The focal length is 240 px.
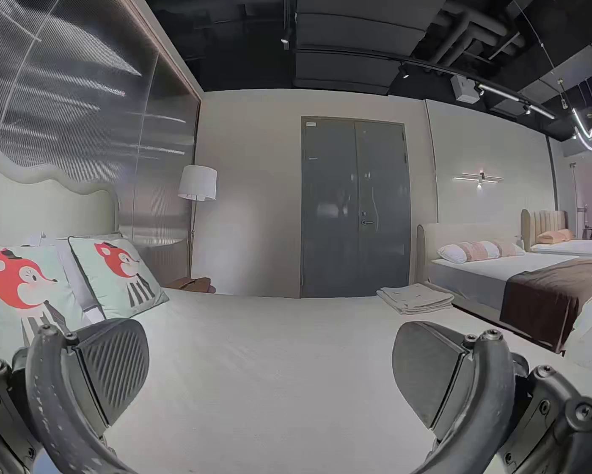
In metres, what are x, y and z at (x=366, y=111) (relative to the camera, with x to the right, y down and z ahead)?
(0.993, -1.670, 2.874)

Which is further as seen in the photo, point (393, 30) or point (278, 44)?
point (278, 44)

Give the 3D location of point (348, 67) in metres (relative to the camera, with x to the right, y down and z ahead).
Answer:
(0.670, -1.992, 2.346)

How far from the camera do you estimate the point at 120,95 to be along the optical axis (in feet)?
3.980

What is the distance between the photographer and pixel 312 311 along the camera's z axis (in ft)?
3.587

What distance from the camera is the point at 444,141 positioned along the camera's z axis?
9.544 feet

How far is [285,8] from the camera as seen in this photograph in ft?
4.599

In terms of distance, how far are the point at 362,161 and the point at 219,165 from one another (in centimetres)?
181.4

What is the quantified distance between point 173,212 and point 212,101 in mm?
1672

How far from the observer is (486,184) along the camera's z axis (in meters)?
2.956

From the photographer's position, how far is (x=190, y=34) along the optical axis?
244.5 centimetres

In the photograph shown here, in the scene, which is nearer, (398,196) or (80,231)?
(80,231)

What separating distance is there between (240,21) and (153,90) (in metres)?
1.874

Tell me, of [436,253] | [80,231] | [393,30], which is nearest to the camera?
[80,231]

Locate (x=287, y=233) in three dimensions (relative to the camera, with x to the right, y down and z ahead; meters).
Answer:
(-0.100, -0.045, 2.877)

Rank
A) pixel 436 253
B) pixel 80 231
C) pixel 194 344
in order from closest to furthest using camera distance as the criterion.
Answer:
pixel 194 344 → pixel 80 231 → pixel 436 253

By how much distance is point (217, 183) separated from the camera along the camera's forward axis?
9.230ft

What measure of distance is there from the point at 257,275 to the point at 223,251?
0.509m

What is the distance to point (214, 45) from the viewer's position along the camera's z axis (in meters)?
2.728

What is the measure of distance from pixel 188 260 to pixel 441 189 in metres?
3.457

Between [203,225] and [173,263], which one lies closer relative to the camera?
[173,263]

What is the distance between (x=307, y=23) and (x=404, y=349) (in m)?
2.538

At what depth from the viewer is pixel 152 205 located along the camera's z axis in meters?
1.897
